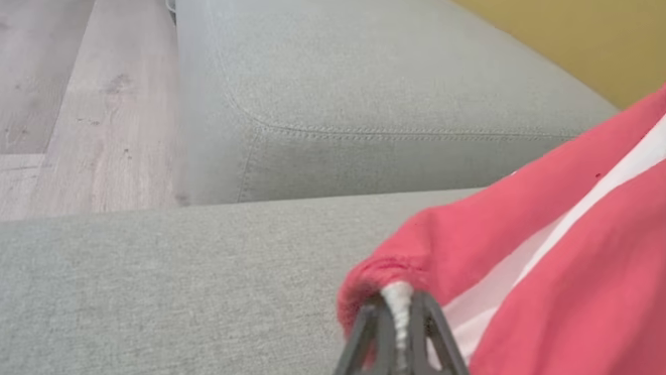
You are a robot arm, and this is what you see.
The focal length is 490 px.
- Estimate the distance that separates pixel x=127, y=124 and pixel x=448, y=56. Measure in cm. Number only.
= 79.7
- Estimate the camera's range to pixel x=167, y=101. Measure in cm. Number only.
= 130.7
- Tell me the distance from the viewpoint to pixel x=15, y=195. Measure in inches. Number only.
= 35.7
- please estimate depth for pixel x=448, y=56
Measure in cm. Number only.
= 64.8
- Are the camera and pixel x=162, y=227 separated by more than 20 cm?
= yes
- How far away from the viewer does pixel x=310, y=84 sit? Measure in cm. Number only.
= 53.8
